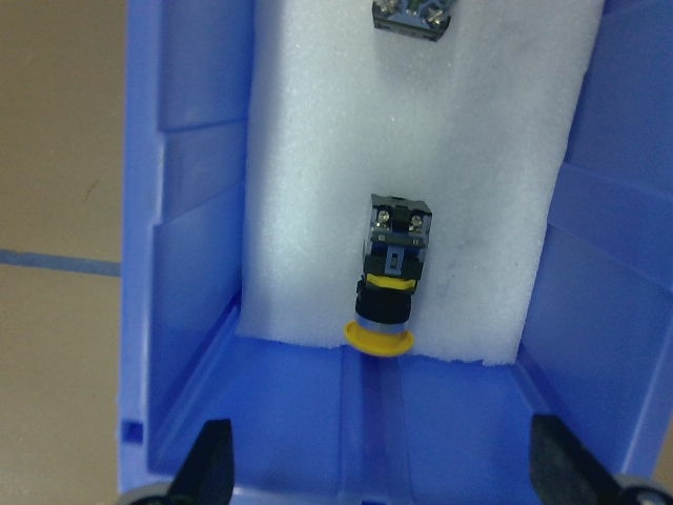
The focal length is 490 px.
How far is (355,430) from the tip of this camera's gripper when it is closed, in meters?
0.07

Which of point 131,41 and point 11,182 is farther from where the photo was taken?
point 11,182

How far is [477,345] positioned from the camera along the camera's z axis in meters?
0.29

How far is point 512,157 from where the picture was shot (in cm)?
25.5

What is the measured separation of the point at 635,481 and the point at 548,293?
10.0 centimetres

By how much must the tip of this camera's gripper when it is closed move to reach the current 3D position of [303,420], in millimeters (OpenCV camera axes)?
(-29, 20, 68)

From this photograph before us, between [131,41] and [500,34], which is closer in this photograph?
[131,41]

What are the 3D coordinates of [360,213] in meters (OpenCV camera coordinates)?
(0.011, -0.023, 0.266)

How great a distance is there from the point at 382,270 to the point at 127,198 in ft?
0.40

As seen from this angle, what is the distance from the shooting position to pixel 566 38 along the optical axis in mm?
240

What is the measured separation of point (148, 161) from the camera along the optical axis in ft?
0.52

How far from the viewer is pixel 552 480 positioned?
0.13 m

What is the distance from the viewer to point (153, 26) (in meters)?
0.15

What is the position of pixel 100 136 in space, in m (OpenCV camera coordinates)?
(-0.142, -0.070, 0.290)

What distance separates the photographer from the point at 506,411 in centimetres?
25.3

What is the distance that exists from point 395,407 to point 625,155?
0.507 ft

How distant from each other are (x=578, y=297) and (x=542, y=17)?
137mm

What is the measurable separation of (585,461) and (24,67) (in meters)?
0.33

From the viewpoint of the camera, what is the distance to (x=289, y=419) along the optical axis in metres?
0.23

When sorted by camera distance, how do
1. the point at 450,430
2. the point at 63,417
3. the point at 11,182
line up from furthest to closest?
1. the point at 63,417
2. the point at 11,182
3. the point at 450,430

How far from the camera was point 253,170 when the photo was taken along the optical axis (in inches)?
10.29

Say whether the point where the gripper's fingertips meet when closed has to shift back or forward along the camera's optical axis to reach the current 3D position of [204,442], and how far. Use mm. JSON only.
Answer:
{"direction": "back", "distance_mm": 30}

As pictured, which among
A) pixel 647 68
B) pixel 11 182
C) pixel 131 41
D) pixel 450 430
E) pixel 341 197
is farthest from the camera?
pixel 11 182

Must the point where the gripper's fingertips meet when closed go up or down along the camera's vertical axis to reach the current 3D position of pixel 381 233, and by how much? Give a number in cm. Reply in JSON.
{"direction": "up", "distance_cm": 6.8}

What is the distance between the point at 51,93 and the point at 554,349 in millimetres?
313

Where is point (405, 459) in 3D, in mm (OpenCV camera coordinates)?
(28, 88, 210)

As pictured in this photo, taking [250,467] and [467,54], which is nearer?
[250,467]
